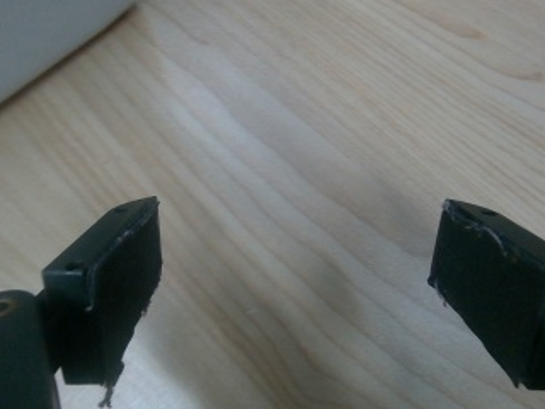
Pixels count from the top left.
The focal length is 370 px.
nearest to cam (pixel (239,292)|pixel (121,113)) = pixel (239,292)
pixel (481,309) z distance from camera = 8.2 centimeters
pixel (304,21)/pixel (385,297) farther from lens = pixel (304,21)
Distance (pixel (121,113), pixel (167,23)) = 5.1 centimeters
